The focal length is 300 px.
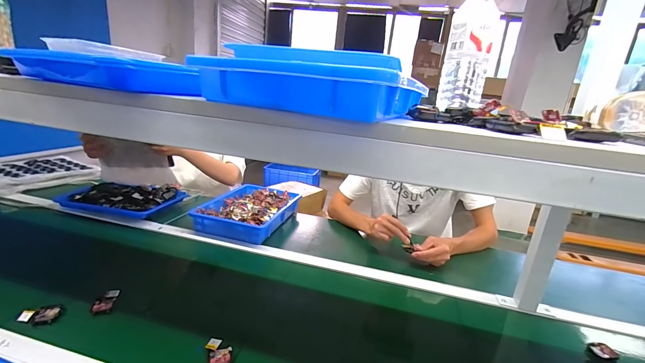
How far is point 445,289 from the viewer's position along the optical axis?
0.758 m

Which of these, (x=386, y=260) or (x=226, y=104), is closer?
(x=226, y=104)

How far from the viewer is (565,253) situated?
221.9 cm

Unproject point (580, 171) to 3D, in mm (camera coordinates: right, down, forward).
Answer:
(223, -8, 261)

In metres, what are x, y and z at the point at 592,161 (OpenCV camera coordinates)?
(0.242, -0.018, 0.272)

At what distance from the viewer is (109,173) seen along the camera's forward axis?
3.523 feet

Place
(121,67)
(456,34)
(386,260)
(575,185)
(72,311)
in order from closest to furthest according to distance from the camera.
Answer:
(575,185) → (121,67) → (456,34) → (72,311) → (386,260)

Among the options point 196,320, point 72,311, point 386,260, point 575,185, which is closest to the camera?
point 575,185

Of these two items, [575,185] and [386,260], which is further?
[386,260]

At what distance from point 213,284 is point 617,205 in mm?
1119

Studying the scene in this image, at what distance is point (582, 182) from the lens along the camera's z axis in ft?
0.862

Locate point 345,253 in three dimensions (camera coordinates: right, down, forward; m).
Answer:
(0.068, 0.215, 0.898)

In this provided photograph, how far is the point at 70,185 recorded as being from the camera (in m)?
1.118

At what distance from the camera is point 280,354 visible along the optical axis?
1.200 meters

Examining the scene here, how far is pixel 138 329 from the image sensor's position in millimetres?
553

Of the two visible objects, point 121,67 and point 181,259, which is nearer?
point 121,67

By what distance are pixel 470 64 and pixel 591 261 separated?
227.8 centimetres

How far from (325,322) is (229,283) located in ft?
1.490

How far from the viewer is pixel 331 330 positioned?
129.7 cm

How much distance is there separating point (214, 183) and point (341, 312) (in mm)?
775

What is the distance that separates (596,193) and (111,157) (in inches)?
47.16

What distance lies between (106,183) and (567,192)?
3.986ft

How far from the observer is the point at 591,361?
22.63 inches
